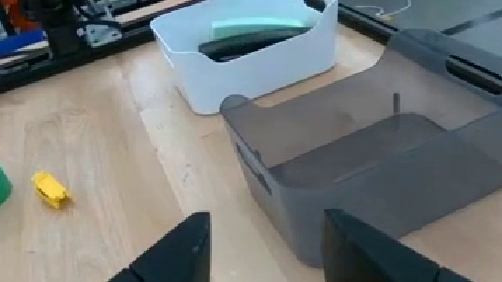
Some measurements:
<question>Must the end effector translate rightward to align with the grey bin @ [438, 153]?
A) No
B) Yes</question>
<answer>B) Yes</answer>
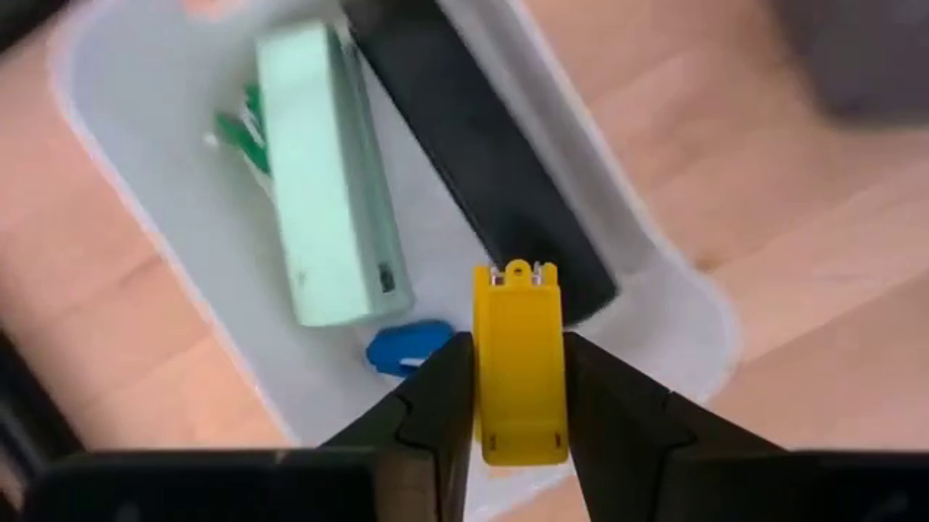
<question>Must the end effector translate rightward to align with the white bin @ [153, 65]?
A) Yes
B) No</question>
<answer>B) No</answer>
